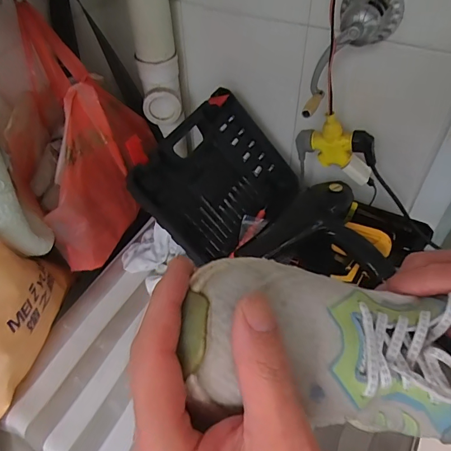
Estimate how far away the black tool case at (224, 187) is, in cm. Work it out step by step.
Edge pixels: (163, 228), (264, 134)
Real span ≈ 23.7 cm
Span in the image = √((264 - 163)² + (228 - 134)²) = 138 px
Focal length ≈ 400 px
Distance = focal length · real span / span in the image = 400 · 23.7 / 138 = 68.7 cm
